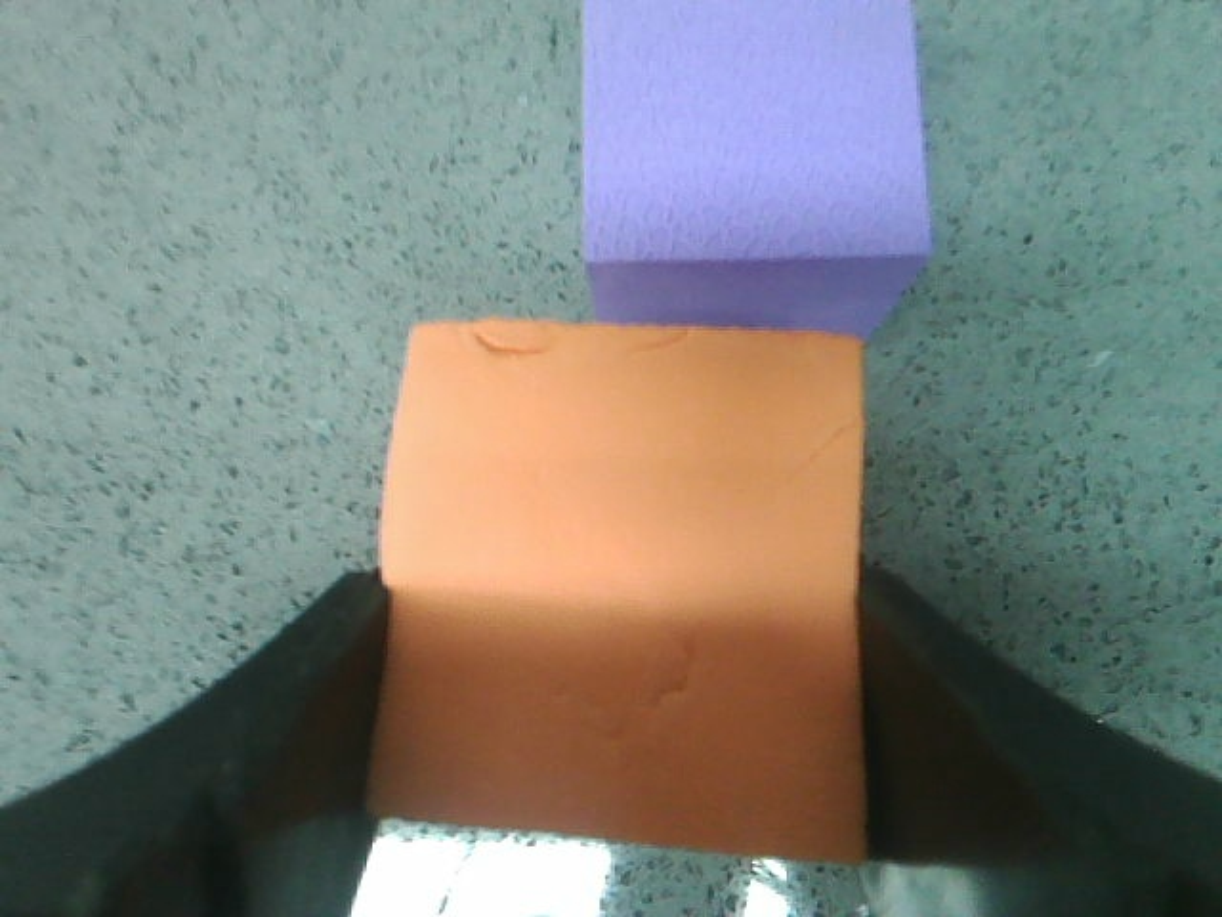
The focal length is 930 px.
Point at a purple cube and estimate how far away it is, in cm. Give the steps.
Pixel: (757, 199)
Edges: (585, 168), (923, 168)
Apparent size = 923 - 585 = 338 px
Physical size ≈ 5.9 cm
Distance = focal length * physical size / apparent size = 930 * 5.9 / 338 = 16.2 cm
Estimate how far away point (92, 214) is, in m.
0.24
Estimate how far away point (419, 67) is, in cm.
24.3
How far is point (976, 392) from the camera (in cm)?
21.7
